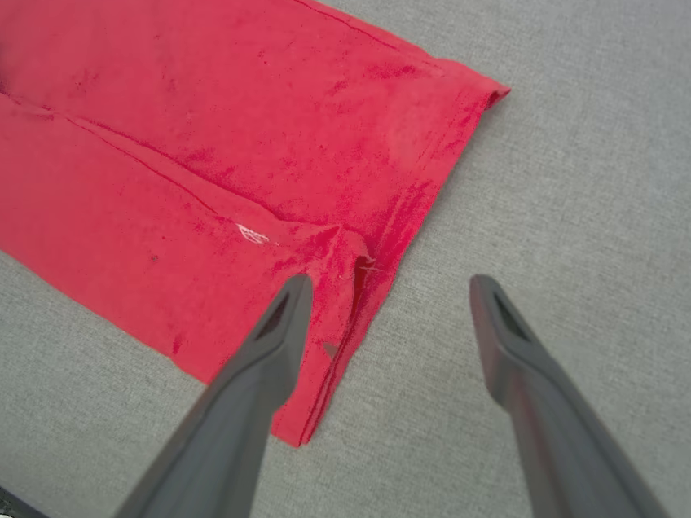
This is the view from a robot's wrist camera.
range to the spot at (57,151) (centimeters) ... 25
farther object (the spot at (252,433) | the spot at (498,41)) ... spot at (498,41)
the spot at (121,435) z-depth (centimeters) ... 22
range to the spot at (81,252) (centimeters) ... 24
